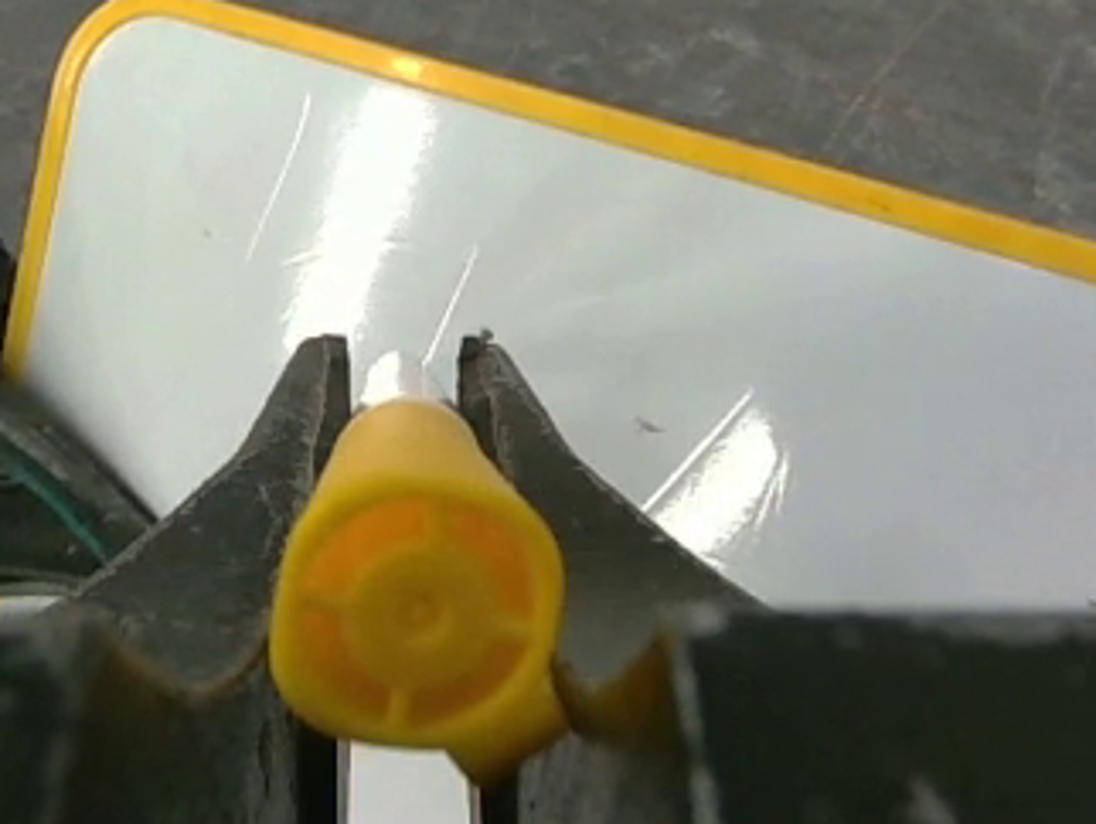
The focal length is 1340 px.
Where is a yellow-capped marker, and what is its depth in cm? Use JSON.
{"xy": [420, 570], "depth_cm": 7.2}
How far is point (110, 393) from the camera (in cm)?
26.9
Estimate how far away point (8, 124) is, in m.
0.553
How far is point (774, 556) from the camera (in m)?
0.212
